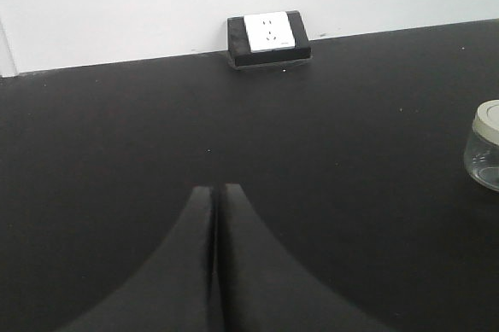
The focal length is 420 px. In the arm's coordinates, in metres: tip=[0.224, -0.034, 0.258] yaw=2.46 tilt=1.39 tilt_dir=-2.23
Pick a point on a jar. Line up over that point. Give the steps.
Jar: pixel (485, 145)
Where the gripper would land: below the image
Offset right in the image ~ 0.269 m
Offset up in the image ~ 0.265 m
Image right, in the arm's axes = (cos(yaw), sin(yaw)) = (cos(2.46), sin(2.46)) = (-0.777, 0.630)
Image up, in the arm's axes = (-sin(yaw), cos(yaw)) = (-0.630, -0.777)
Move = offset right * image right + offset up * image up = 0.269 * (-0.777, 0.630) + 0.265 * (-0.630, -0.777) = (-0.376, -0.036) m
New position = tip + move = (0.224, -0.034) + (-0.376, -0.036) = (-0.152, -0.070) m
Length of the move = sqrt((-0.376)**2 + (-0.036)**2) = 0.378 m
Lined up to begin with (within 0.02 m)? 0.378 >= 0.02, so no
